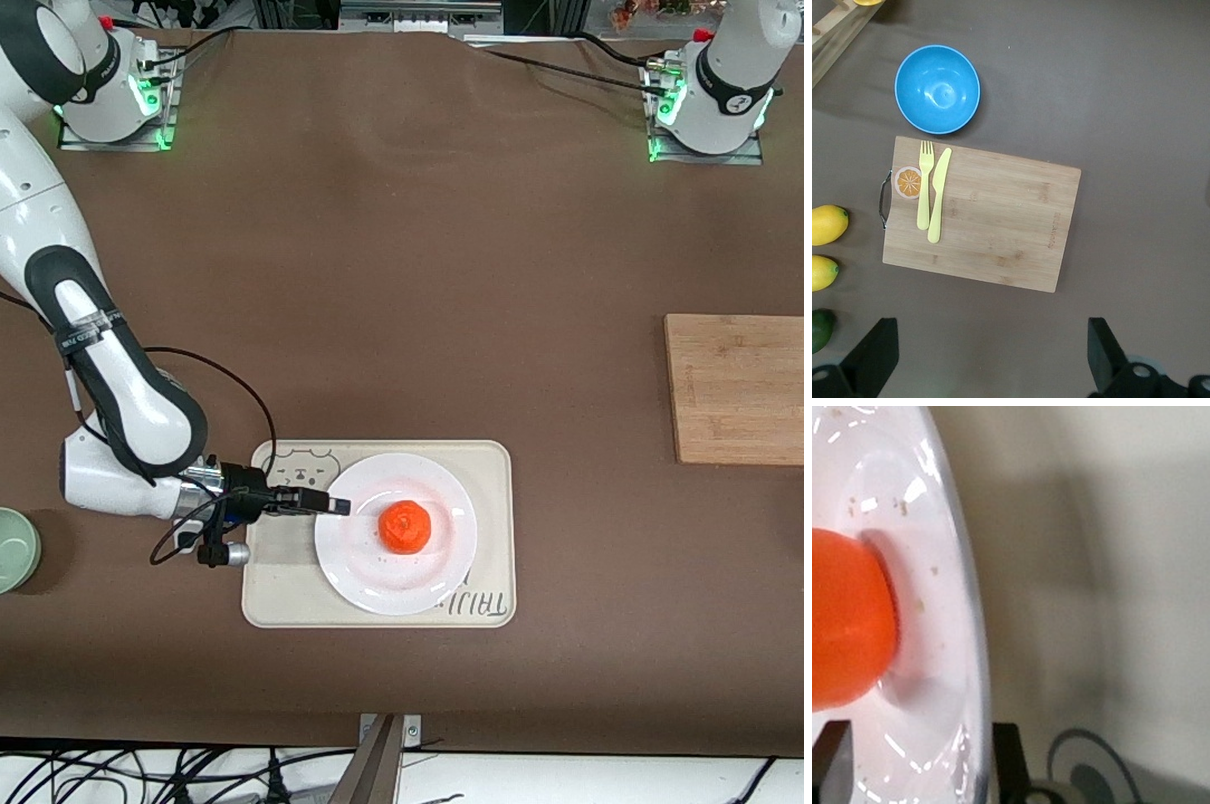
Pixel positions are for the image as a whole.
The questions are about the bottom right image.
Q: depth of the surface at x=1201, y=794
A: Roughly 0.121 m.
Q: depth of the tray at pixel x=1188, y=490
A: Roughly 0.109 m.
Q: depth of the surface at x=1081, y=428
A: Roughly 0.127 m.
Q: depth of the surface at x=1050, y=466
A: Roughly 0.137 m.
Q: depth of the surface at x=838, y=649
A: Roughly 0.193 m.
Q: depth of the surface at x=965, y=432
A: Roughly 0.164 m.
